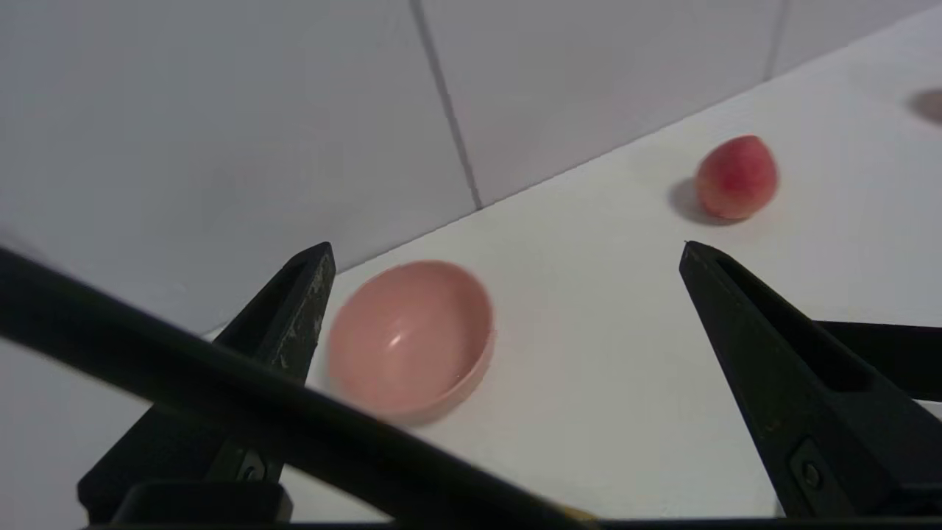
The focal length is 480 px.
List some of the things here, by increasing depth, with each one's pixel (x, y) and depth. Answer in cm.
red peach: [738, 178]; 43.8 cm
pink bowl: [415, 340]; 47.3 cm

